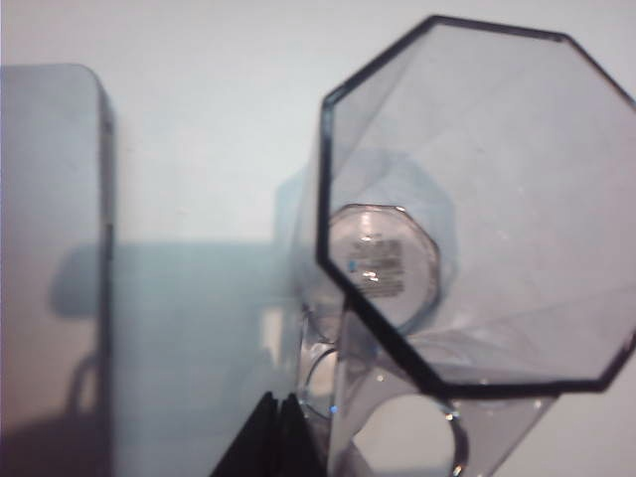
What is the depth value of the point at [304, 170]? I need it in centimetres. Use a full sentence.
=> From the viewpoint of this photo, the point at [304, 170] is 19.3 centimetres away.
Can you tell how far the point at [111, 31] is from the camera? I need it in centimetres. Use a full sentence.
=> Seen from the camera, the point at [111, 31] lies at a depth of 19.2 centimetres.
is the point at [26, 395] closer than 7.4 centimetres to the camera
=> No
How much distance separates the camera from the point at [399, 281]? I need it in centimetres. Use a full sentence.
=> From where the picture was taken, the point at [399, 281] is about 18.8 centimetres away.
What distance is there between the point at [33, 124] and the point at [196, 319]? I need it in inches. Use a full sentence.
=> The Euclidean distance from the point at [33, 124] to the point at [196, 319] measures 3.5 inches.
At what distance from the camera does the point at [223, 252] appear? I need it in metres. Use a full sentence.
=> In camera coordinates, the point at [223, 252] has a depth of 0.180 metres.
